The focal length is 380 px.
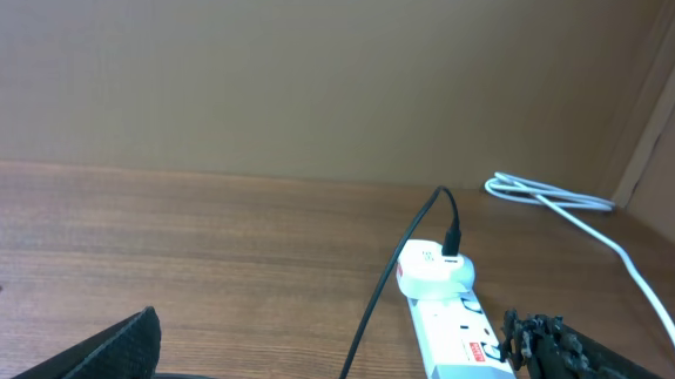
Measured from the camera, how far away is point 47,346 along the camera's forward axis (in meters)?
0.298

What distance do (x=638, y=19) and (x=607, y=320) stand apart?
1.528 ft

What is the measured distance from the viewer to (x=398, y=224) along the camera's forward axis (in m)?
0.527

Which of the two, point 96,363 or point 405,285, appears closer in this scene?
point 96,363

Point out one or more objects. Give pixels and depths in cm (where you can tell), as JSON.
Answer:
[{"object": "plain beige wall", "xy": [267, 65], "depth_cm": 57.1}, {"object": "white cord", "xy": [555, 196]}, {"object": "black plug", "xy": [452, 239], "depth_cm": 35.4}]

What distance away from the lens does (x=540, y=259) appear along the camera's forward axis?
1.567 ft

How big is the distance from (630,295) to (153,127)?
2.251 feet

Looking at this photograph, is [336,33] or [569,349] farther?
[336,33]

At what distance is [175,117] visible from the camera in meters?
0.598

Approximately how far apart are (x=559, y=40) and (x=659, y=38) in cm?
15.8

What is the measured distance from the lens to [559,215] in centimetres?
60.1

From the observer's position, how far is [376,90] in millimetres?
594

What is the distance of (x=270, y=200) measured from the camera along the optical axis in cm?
56.0

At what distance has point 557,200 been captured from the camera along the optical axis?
0.644 meters

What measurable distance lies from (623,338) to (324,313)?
29.3 centimetres

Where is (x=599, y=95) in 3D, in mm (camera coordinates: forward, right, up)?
(610, 428, 153)

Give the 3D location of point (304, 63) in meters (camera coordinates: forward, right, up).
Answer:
(0.573, -0.049, 0.188)

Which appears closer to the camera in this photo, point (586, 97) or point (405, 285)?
point (405, 285)
